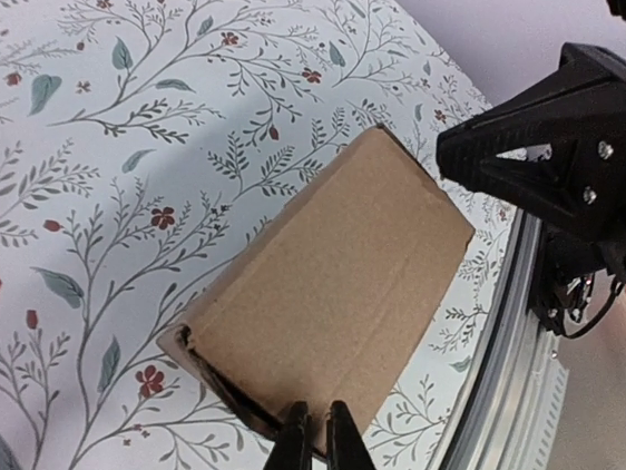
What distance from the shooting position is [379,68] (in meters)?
0.357

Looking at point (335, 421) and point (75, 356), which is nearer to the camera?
point (335, 421)

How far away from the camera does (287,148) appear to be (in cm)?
26.1

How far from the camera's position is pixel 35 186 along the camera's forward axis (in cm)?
16.6

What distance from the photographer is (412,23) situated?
443 millimetres

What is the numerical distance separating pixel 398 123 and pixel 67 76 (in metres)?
0.279

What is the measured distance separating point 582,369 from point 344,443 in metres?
0.476

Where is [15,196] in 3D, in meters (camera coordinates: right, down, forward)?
(-0.159, -0.019, 0.159)

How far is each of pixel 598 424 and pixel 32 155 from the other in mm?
658

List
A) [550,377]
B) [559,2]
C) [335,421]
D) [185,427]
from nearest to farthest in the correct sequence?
[335,421]
[185,427]
[550,377]
[559,2]

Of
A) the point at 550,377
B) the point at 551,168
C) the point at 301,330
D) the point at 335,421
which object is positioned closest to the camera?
the point at 335,421

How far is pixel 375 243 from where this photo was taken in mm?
128

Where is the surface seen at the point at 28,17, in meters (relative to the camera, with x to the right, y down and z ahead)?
(-0.204, -0.152, 0.186)

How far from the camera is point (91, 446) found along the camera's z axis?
0.142 metres

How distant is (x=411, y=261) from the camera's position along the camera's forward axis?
134 millimetres

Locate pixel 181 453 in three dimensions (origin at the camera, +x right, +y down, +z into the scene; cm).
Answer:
(-6.6, 11.0, 16.2)

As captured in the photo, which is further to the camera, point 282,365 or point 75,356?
point 75,356

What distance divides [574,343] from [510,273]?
0.525ft

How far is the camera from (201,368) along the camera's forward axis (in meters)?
0.090

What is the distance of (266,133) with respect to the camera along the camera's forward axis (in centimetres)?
25.7

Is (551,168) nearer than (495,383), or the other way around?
(551,168)

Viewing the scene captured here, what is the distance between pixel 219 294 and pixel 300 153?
7.22 inches

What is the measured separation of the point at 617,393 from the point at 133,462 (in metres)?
0.653
